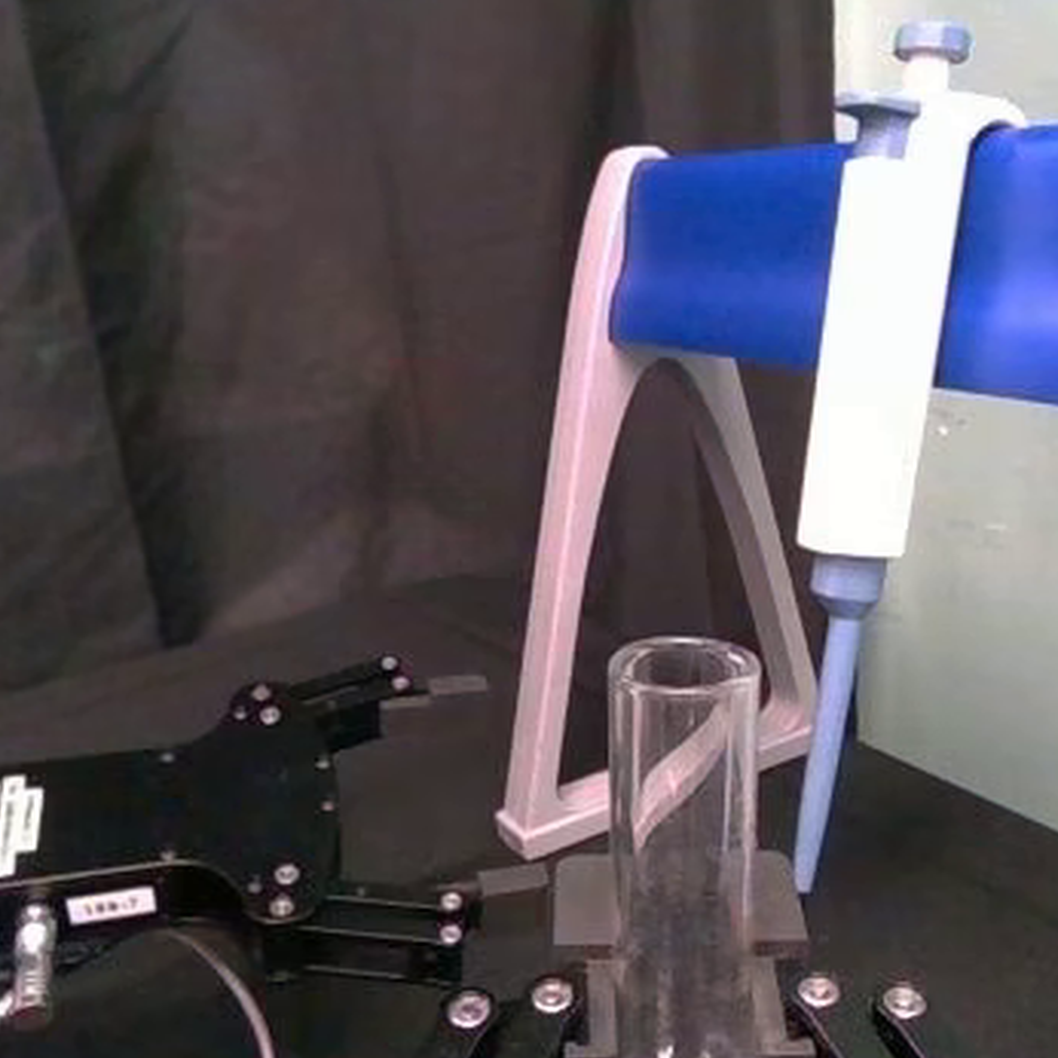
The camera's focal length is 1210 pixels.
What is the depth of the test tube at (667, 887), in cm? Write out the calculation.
True span: about 1.6 cm
Opposite edges: (617, 888), (751, 887)
Span in pixels = sqrt((751 - 617)^2 + (888 - 887)^2) = 134 px
Distance = focal length * true span / span in pixels = 1210 * 1.6 / 134 = 14.4 cm
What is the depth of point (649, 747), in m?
0.136
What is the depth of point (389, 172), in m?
0.758
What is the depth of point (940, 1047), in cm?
13.2
